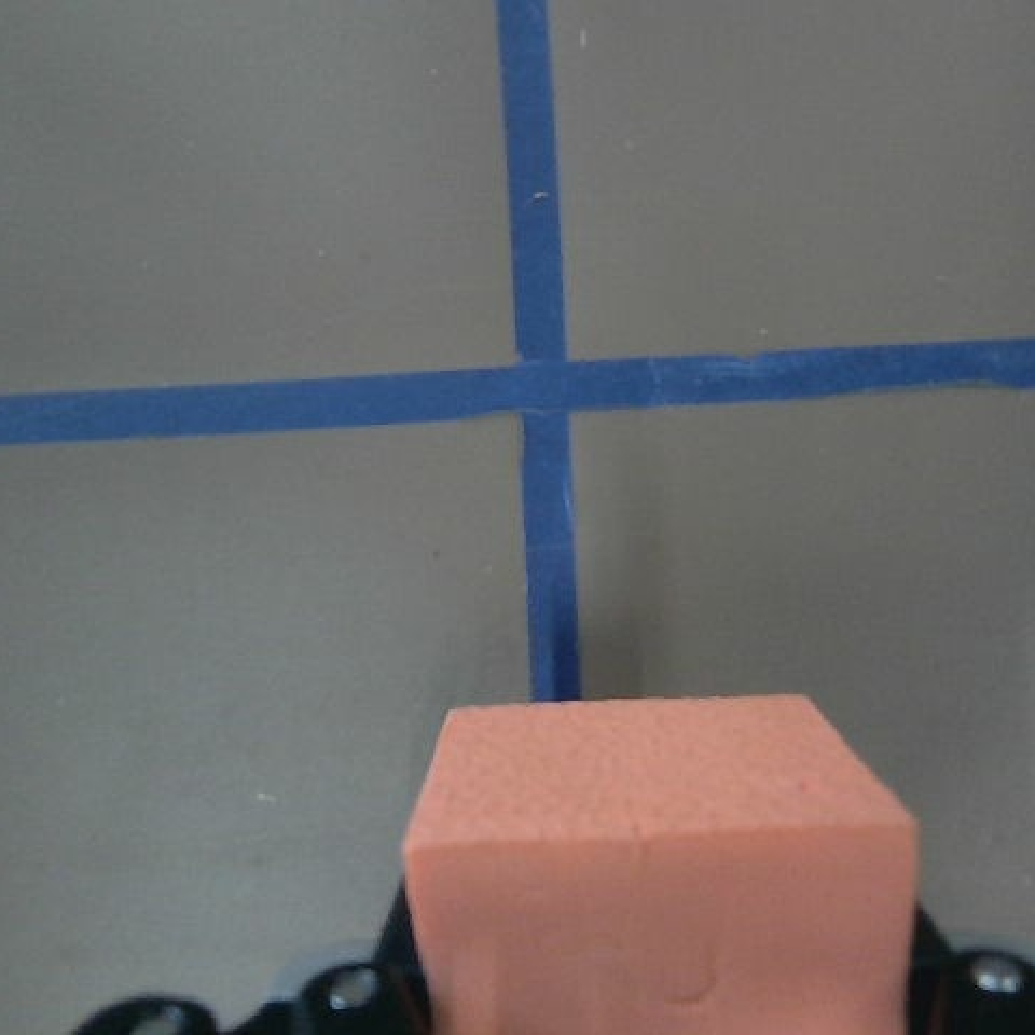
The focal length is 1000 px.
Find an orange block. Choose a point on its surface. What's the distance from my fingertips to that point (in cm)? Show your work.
Where the fingertips would meet: at (639, 882), depth ~ 16.0 cm
Orange block: at (635, 867), depth ~ 11.5 cm
Ahead = object depth - fingertip depth = 11.5 - 16.0 = -4.5 cm
Right of the fingertips ~ -0.4 cm
Down from the fingertips ~ -1.8 cm
Total distance = sqrt(ahead**2 + right**2 + down**2) = sqrt((-4.5)**2 + (-0.4)**2 + (-1.8)**2) = 4.9 cm
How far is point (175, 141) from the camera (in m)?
0.20
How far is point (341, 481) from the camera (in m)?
0.20
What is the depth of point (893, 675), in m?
0.20
